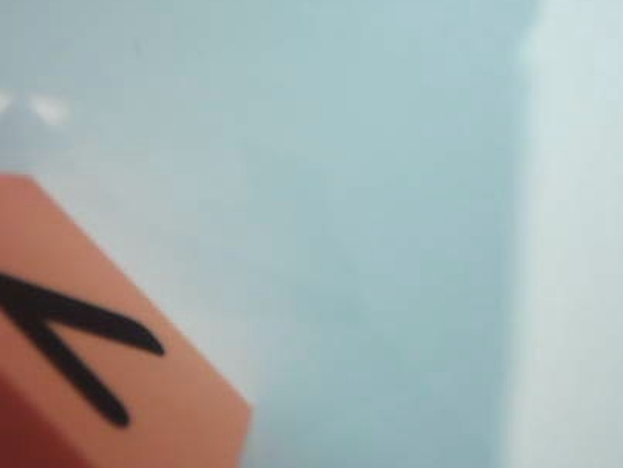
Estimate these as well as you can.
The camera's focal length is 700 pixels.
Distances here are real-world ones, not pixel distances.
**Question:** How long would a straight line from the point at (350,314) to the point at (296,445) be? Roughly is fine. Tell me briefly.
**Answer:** Straight line: 1 inch.

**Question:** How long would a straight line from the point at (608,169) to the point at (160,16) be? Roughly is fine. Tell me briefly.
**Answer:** Straight line: 3 inches.

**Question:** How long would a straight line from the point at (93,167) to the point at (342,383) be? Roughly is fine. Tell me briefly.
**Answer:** Straight line: 2 inches.

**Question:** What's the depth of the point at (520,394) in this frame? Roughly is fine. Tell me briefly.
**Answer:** I'd estimate 4 inches.

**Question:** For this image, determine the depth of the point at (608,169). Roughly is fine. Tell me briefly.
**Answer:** Close to 4 inches.

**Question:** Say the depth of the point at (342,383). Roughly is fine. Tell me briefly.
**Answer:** 4 inches or so.

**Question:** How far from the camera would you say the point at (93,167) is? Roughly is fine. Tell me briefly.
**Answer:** I'd say 4 inches.

